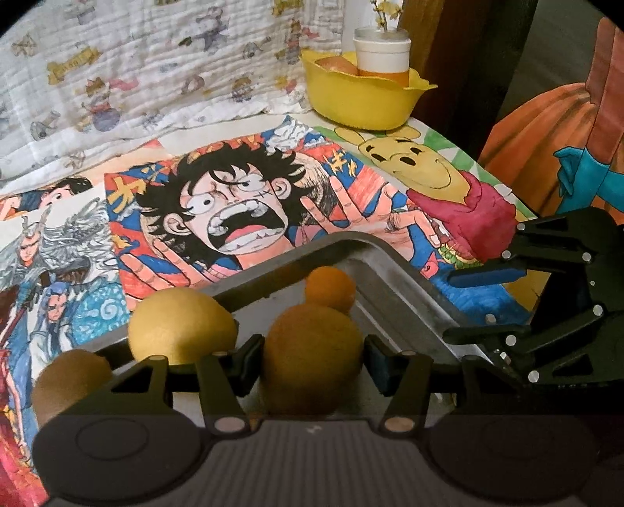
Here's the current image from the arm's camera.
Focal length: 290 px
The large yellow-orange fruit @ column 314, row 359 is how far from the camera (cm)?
Approximately 12.7 centimetres.
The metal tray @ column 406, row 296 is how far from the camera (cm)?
Approximately 21.8 centimetres.
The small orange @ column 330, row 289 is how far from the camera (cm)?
Approximately 18.6 centimetres.
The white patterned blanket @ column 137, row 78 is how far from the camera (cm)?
Approximately 25.1 centimetres.
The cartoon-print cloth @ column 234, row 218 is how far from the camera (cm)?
Approximately 25.3 centimetres.
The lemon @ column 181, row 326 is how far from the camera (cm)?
Approximately 13.3 centimetres.
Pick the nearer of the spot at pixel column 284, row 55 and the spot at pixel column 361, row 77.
The spot at pixel column 361, row 77 is closer to the camera.
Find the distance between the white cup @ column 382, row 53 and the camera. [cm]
I'd estimate 30.0 centimetres.
